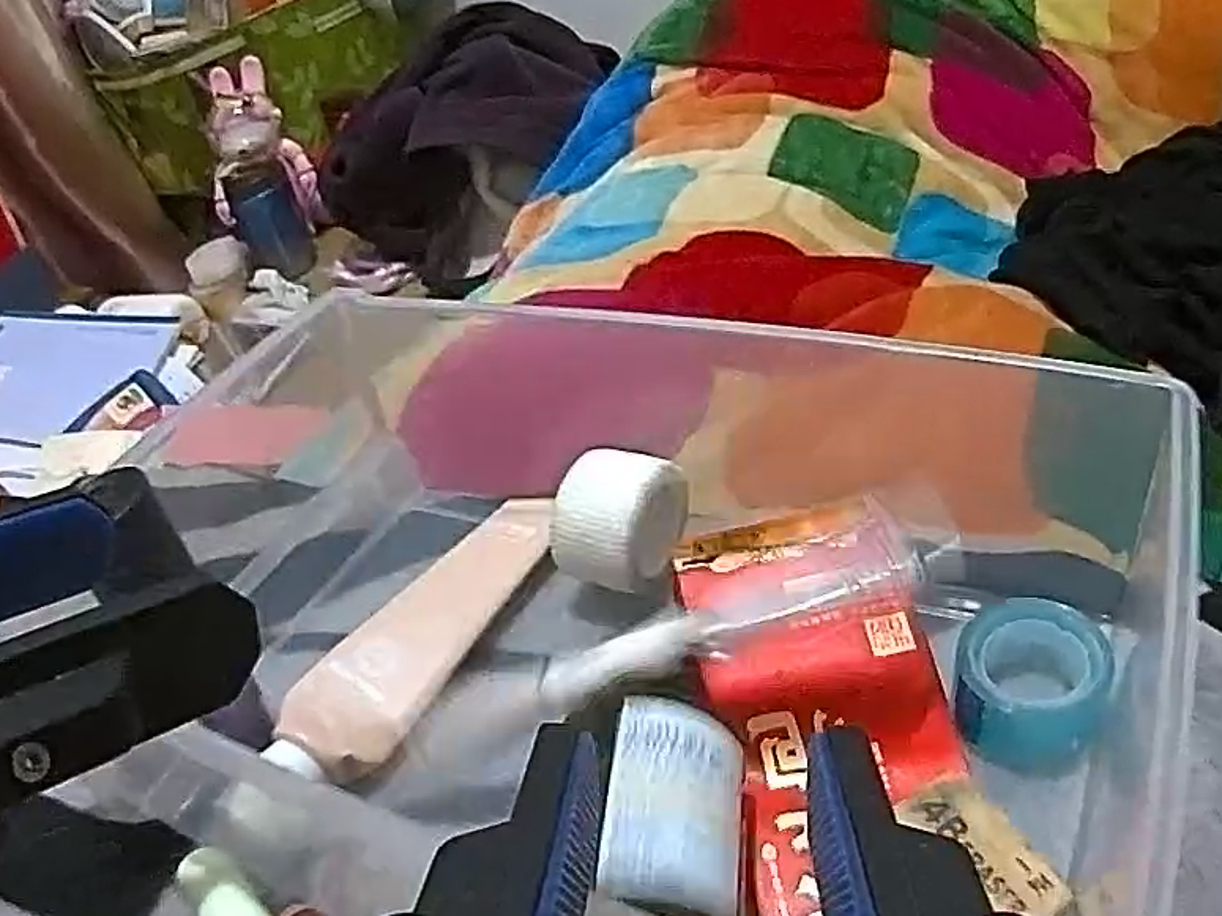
sensor-to-white cap at <617, 514> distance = 253 millimetres
grip width for the white cap at <617, 514> = 35 millimetres
